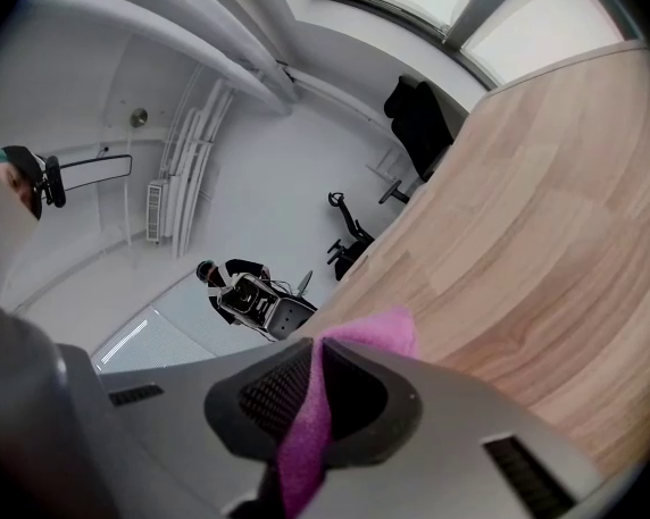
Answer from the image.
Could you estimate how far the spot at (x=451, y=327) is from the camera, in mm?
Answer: Around 152 millimeters.
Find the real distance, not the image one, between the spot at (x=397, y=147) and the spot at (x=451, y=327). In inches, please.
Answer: Around 79.5 inches.
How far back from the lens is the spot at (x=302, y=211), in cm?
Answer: Around 209.3 centimeters.
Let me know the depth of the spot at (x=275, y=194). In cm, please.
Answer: Around 205.5 centimeters.
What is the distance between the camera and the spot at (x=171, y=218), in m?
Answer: Around 1.847 meters.
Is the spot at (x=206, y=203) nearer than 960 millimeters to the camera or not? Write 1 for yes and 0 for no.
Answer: 0
